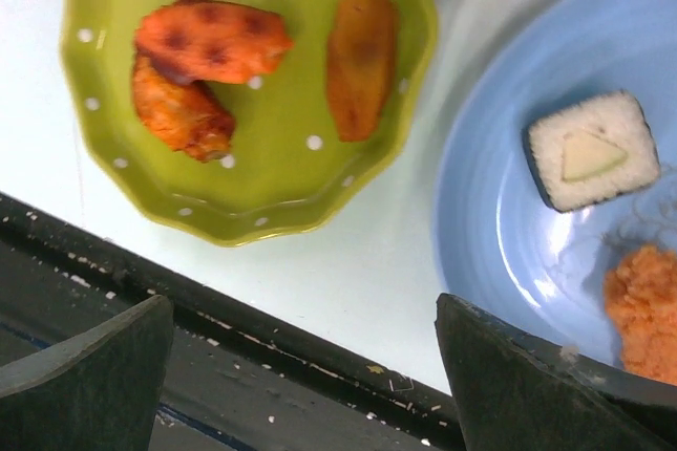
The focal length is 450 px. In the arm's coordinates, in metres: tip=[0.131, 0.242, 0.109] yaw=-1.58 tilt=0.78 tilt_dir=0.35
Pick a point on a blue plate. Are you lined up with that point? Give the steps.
Blue plate: pixel (526, 257)
Where the gripper would land if lowered straight down: (366, 257)
Gap right in the image ≈ 0.077 m
Gap up in the image ≈ 0.005 m
Image right, in the arm's axes = (cos(yaw), sin(yaw)) = (cos(-1.58), sin(-1.58)) = (-0.009, -1.000)
Image up, in the arm's axes = (-sin(yaw), cos(yaw)) = (1.000, -0.009)
Move = gap right × image right + gap up × image up = 0.077 × (-0.009, -1.000) + 0.005 × (1.000, -0.009) = (0.004, -0.077) m
Goal = tip + move = (0.131, 0.242) + (0.004, -0.077) = (0.135, 0.165) m
Length of the move = √(0.004² + (-0.077)²) = 0.077 m
Lined up (within 0.02 m)? 0.077 ≥ 0.02, so no
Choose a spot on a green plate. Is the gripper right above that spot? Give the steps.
Green plate: pixel (248, 198)
Where the gripper would land if lowered straight down: (366, 257)
Gap right in the image ≈ -0.062 m
Gap up in the image ≈ 0.030 m
Image right, in the arm's axes = (cos(yaw), sin(yaw)) = (cos(-1.58), sin(-1.58)) = (-0.009, -1.000)
Image up, in the arm's axes = (-sin(yaw), cos(yaw)) = (1.000, -0.009)
Move = gap right × image right + gap up × image up = -0.062 × (-0.009, -1.000) + 0.030 × (1.000, -0.009) = (0.031, 0.062) m
Goal = tip + move = (0.131, 0.242) + (0.031, 0.062) = (0.162, 0.304) m
Length of the move = √(0.031² + 0.062²) = 0.069 m
Lined up (within 0.02 m)? 0.069 ≥ 0.02, so no
